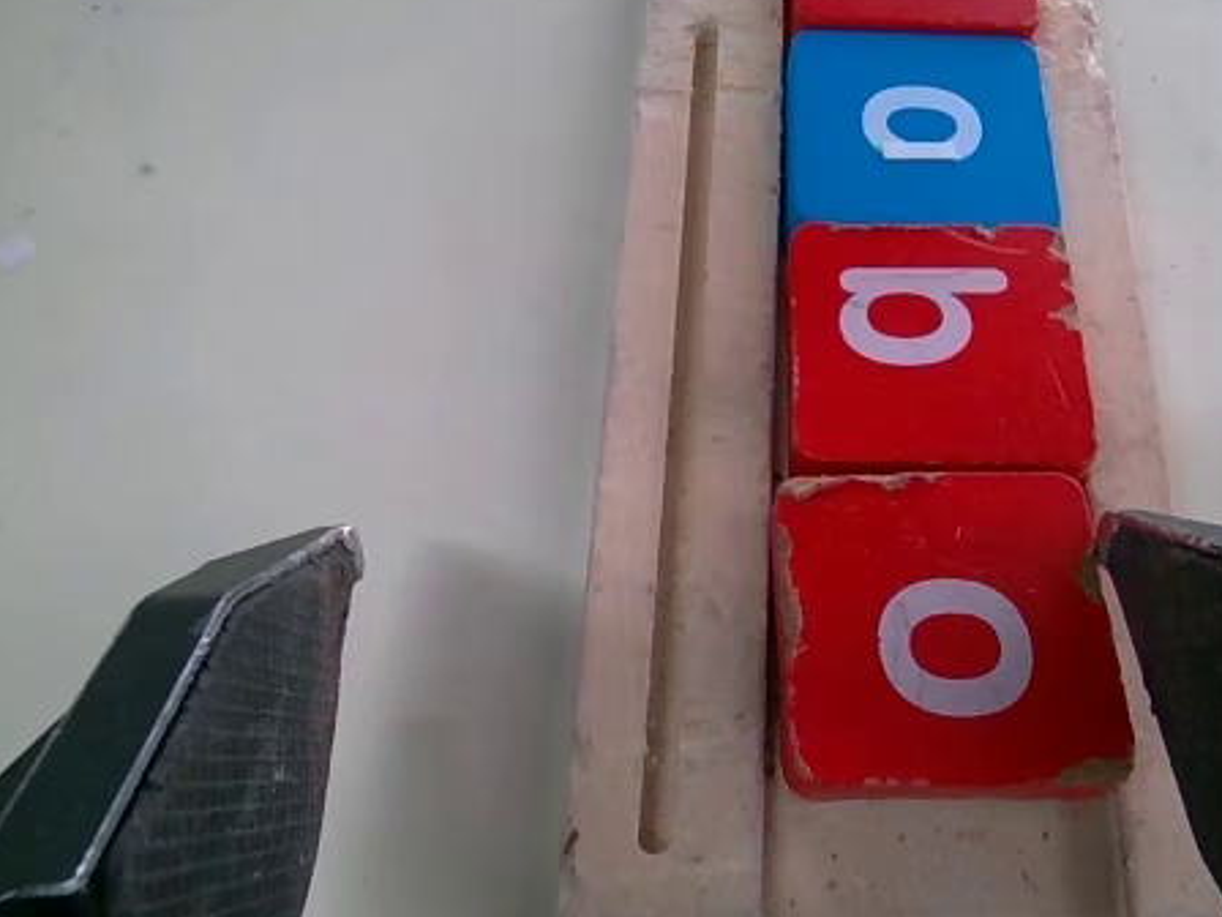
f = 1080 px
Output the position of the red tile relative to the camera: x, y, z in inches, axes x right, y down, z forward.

[1.1, 0.5, 3.9]

